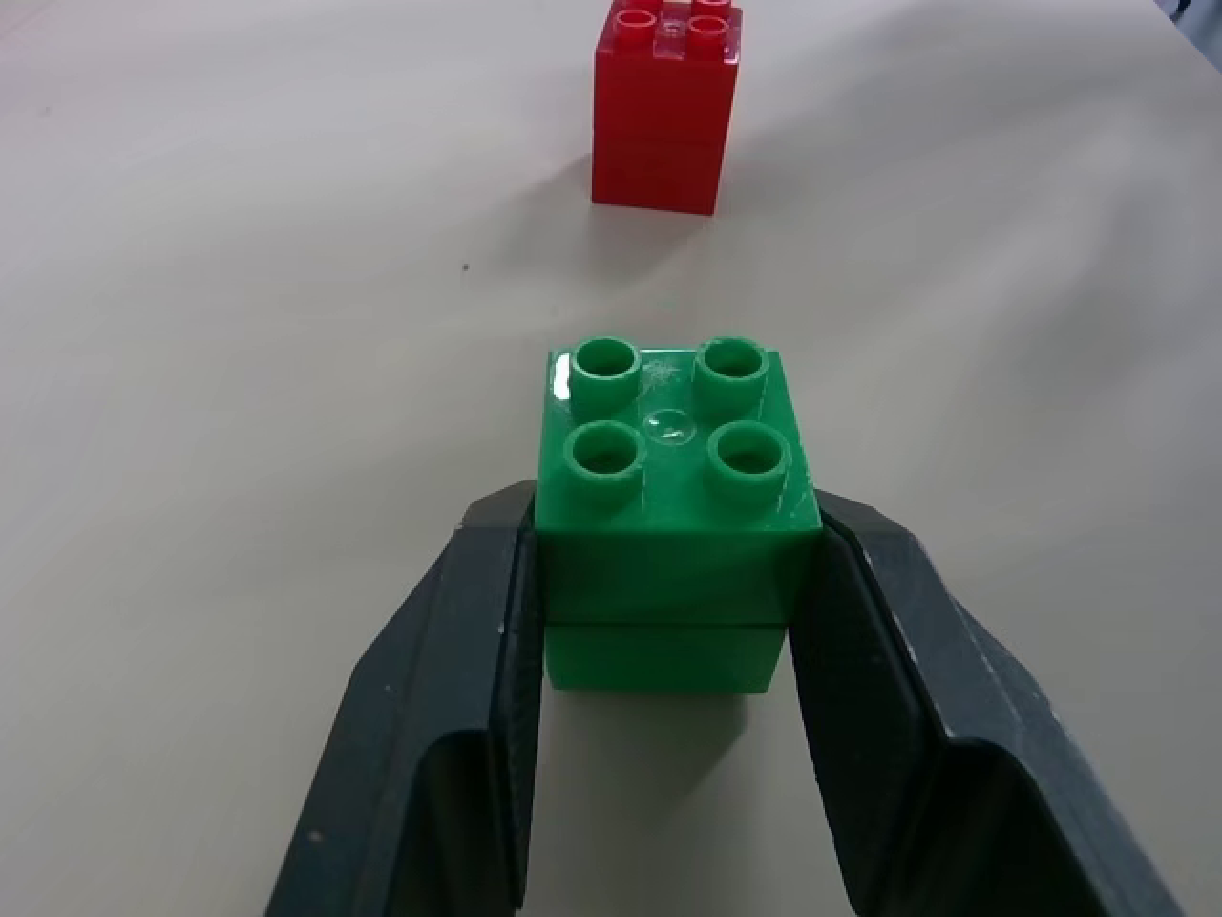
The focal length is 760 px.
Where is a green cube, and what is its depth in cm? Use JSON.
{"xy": [665, 518], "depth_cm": 8.1}
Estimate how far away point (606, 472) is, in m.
0.089
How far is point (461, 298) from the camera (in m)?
0.171
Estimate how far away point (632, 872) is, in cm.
8.7
